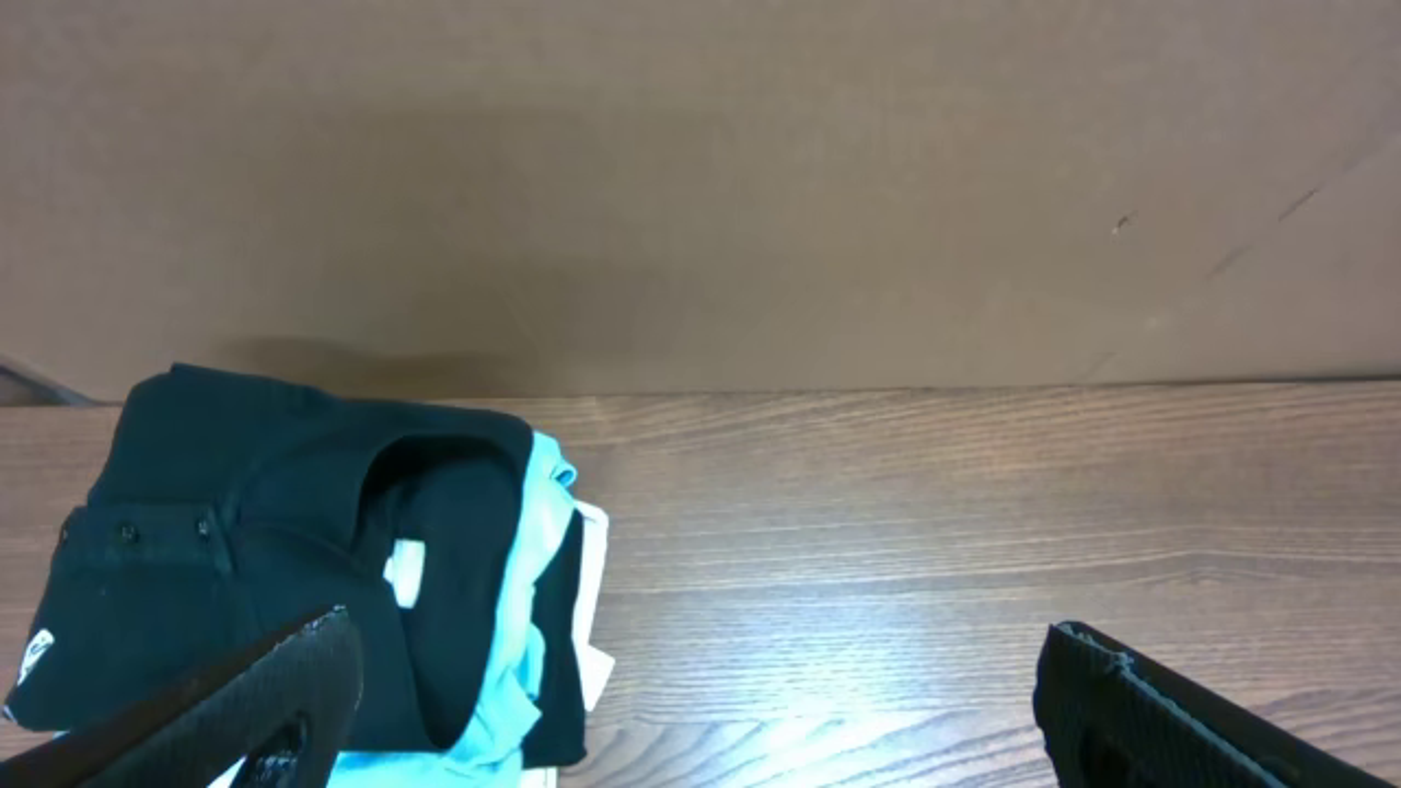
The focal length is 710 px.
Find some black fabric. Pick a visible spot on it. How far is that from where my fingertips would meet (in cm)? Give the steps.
Where the fingertips would meet: pixel (696, 647), depth: about 9.5 cm
Black fabric: pixel (265, 480), depth: about 33.2 cm
Forward = object depth - fingertip depth = 33.2 - 9.5 = 23.7 cm
Right of the fingertips: about -20.5 cm
Down from the fingertips: about 0.6 cm
Distance = sqrt(forward^2 + right^2 + down^2) = sqrt(23.7^2 + (-20.5)^2 + 0.6^2) = 31.3 cm
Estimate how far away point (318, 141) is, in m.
0.323
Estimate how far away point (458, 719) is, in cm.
33.0
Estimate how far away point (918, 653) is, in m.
0.507
